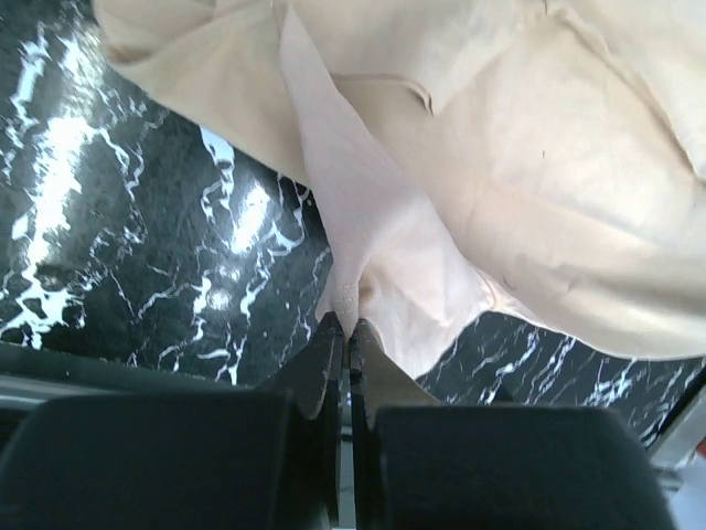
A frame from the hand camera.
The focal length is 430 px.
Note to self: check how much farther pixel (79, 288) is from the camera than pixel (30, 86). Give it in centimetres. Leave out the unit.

5

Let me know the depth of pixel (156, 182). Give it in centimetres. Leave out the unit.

27

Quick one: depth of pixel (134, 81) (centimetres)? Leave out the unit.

24

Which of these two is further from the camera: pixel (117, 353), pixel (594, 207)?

pixel (594, 207)

